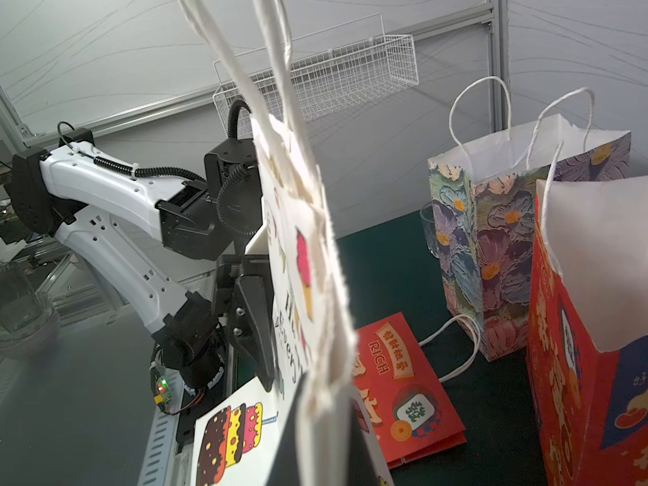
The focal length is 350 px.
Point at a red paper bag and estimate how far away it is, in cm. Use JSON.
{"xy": [417, 425], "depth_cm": 44.3}
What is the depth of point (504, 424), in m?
0.441
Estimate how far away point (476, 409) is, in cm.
46.3
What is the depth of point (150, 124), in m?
0.737
